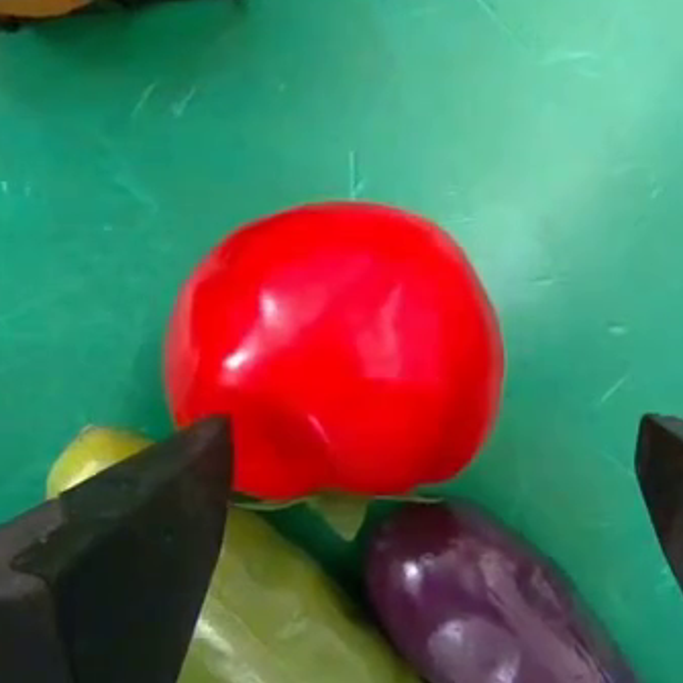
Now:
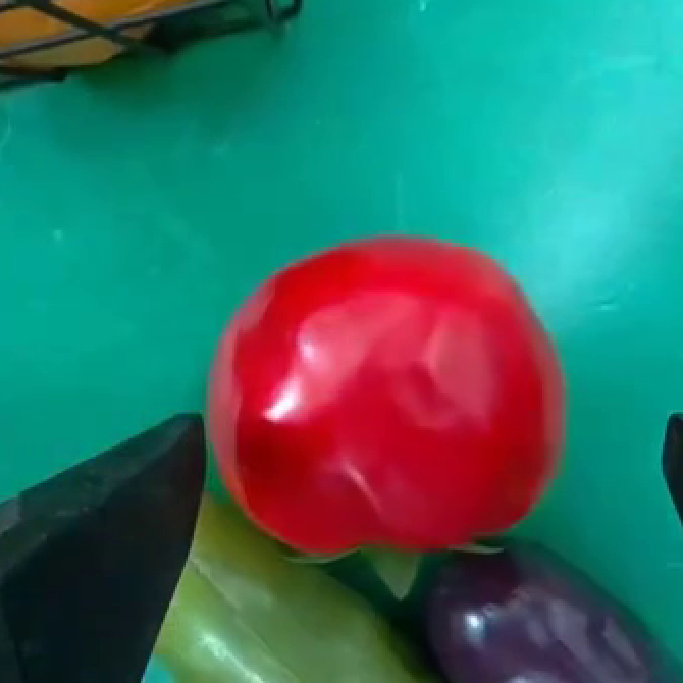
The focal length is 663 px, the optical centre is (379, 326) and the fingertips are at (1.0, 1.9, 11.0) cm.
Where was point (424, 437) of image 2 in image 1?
[375, 393]
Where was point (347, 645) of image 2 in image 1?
[291, 593]
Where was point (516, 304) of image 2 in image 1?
[465, 272]
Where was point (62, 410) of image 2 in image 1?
[5, 366]
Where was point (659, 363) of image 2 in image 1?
[587, 337]
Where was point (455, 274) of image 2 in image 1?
[409, 240]
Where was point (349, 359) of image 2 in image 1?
[307, 317]
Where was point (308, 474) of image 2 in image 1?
[266, 421]
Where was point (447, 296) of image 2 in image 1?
[401, 261]
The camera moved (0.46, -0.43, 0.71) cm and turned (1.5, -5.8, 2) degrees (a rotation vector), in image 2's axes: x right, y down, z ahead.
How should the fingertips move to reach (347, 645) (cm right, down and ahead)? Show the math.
In image 1: (291, 593)
Lens distortion: small
Corrected for the turn = (291, 593) rotated by (-1.5, 5.8, -2) degrees = (368, 613)
Disparity in y = 613 - 645 = -32 px
Pixels from centre = 613 - 326 = 287 px
Depth = (focal length × move down - pixels from centre × move ahead) / disparity = (663 × (-0.43) - 287 × 0.71) / (-32) = (-285.09 - 203.77) / (-32) = -488.86 / (-32) = 15.3 cm
Right of the camera = (x - centre x) × depth / focal length = (347 - 379) × 15.3 / 663 = -0.7 cm
Down from the camera = (y - centre y) × depth / focal length = (645 - 326) × 15.3 / 663 = 7.4 cm
Offset = (right, down, depth) - fingertips = (-0.7, 7.4, 15.3) - (1.0, 1.9, 11.0) = (-1.7, 5.5, 4.3) cm
Between the fingers? no
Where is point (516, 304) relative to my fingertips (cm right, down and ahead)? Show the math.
In image 1: (465, 272)
Lens distortion: small
Corrected for the turn = (465, 272) rotated by (-1.5, 5.8, -2) degrees = (532, 284)
Disparity in y = 284 - 304 = -20 px
Pixels from centre = 284 - 326 = -42 px
Depth = (focal length × move down - pixels from centre × move ahead) / disparity = (663 × (-0.43) - (-42) × 0.71) / (-20) = (-285.09 - (-29.82)) / (-20) = -255.27 / (-20) = 12.8 cm
Right of the camera = (x - centre x) × depth / focal length = (516 - 379) × 12.8 / 663 = 2.6 cm
Down from the camera = (y - centre y) × depth / focal length = (304 - 326) × 12.8 / 663 = -0.4 cm
Offset = (right, down, depth) - fingertips = (2.6, -0.4, 12.8) - (1.0, 1.9, 11.0) = (1.6, -2.3, 1.8) cm
Between the fingers? no
